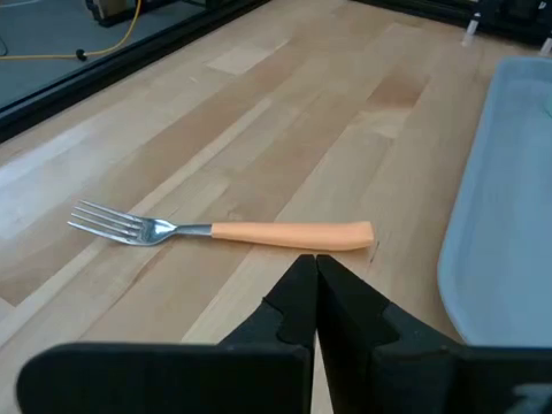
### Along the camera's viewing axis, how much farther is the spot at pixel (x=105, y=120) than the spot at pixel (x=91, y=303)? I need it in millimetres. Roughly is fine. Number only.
127

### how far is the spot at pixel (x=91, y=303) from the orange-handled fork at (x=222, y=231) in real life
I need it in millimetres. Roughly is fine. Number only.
87

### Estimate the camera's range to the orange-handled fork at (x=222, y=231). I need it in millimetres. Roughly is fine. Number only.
247

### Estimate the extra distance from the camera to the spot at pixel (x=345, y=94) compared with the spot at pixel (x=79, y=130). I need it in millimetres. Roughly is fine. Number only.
84

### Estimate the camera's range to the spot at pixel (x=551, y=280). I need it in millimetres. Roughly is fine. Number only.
250

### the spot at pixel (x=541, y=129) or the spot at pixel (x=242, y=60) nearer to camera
spot at pixel (x=541, y=129)

